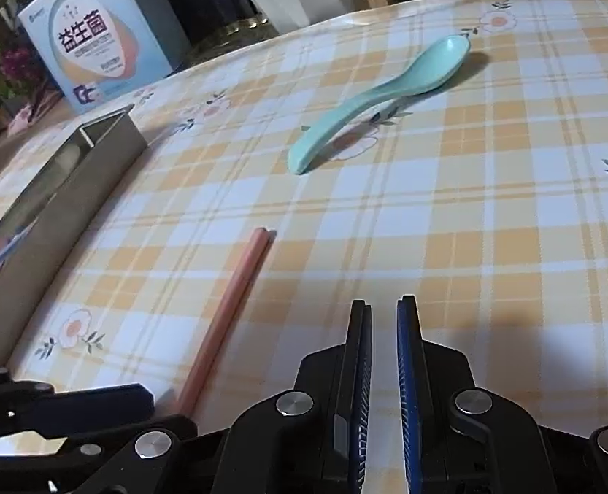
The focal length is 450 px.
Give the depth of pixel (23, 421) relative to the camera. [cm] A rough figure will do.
14 cm
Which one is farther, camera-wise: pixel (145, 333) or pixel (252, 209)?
pixel (252, 209)
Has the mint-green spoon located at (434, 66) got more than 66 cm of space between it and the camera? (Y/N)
N
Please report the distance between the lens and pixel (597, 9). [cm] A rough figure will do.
28 cm
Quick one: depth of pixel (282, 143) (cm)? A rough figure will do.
30 cm
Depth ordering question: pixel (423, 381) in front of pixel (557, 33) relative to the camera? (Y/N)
Y
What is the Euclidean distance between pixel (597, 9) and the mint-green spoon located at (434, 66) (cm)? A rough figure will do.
17 cm
